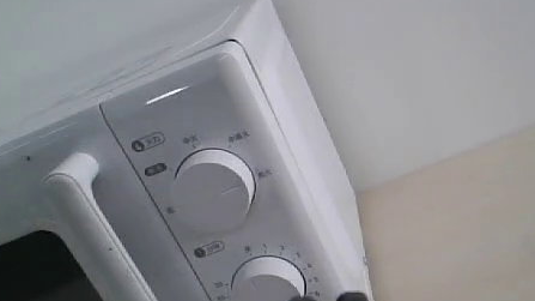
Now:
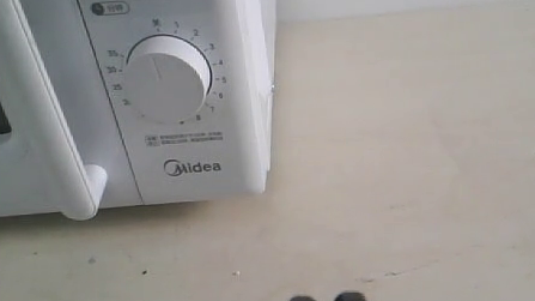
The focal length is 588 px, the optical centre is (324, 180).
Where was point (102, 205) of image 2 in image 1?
out of view
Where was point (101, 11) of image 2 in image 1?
[202, 253]
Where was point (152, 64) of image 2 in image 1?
[252, 286]
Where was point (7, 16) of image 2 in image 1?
[131, 285]
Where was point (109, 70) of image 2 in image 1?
[219, 299]
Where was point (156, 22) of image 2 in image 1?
[247, 248]
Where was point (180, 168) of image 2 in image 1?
out of view
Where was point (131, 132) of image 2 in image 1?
out of view
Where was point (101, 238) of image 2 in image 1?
out of view
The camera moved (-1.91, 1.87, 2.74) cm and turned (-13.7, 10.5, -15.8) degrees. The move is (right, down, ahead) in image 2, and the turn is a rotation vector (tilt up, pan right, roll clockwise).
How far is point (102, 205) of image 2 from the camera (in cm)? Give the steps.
In image 1: out of view, so can't triangulate
Estimated depth ≈ 39.2 cm
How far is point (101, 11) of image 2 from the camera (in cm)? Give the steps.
In image 1: (202, 253)
Lens distortion: small
With the camera's turn undone = (202, 253) rotated by (13.7, -10.5, 15.8) degrees = (87, 59)
Parallax in y = 59 - 11 = 48 px
Pixels from centre = 59 - 180 = -121 px
Depth = (focal length * move down - pixels from centre * move ahead) / parallax = (588 * 1.87 - (-121) * 2.74) / 48 = (1099.56 - (-331.54)) / 48 = 1431.1 / 48 = 29.8 cm
